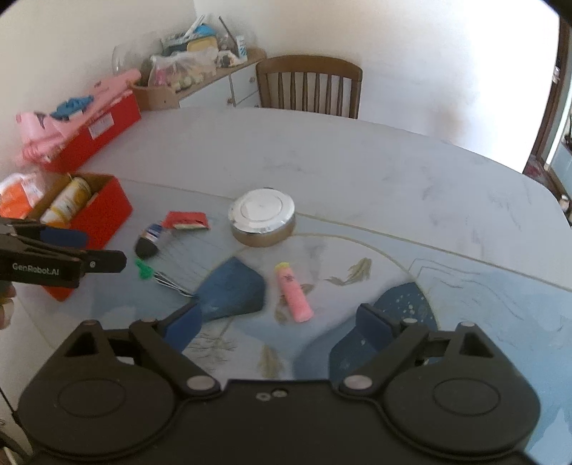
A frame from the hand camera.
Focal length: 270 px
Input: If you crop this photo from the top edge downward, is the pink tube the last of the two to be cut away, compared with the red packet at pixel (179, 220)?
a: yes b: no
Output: a
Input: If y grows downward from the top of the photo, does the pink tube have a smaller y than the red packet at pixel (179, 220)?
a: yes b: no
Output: b
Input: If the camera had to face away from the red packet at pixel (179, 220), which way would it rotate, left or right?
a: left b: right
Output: b
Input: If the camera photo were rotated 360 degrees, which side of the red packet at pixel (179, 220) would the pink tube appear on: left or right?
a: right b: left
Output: a
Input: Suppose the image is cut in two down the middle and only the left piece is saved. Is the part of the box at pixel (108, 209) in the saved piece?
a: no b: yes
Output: b
